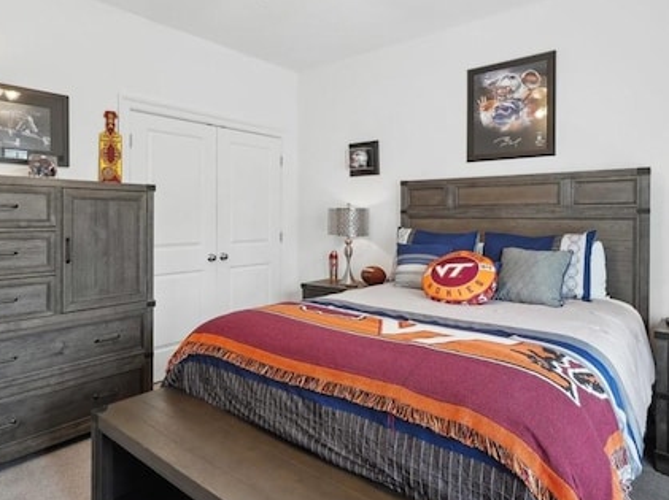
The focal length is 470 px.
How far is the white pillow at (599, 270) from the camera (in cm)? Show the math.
Edge pixels: (598, 240), (599, 299)
Actual size ≈ 34.7 cm
Size in pixels = √((599 − 598)² + (299 − 240)²) = 59 px
Depth = focal length × actual size / size in pixels = 470 × 34.7 / 59 = 276.4 cm
